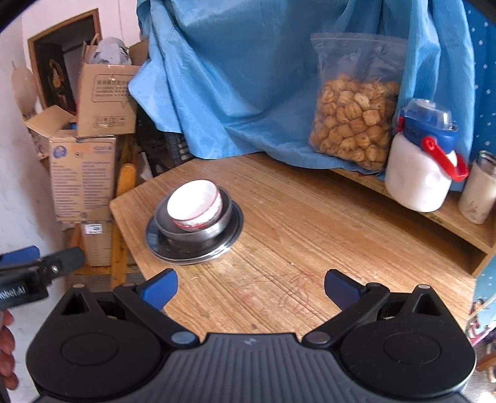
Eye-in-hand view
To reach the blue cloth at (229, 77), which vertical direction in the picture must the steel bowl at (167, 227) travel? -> up
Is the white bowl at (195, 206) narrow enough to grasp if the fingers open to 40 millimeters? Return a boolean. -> false
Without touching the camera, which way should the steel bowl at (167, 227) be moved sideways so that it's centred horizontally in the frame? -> right
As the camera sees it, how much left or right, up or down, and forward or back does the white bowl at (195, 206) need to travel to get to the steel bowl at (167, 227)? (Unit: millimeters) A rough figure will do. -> left: 43 millimeters, down: 32 millimeters and back: 6 millimeters
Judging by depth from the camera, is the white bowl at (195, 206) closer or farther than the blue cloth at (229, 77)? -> closer
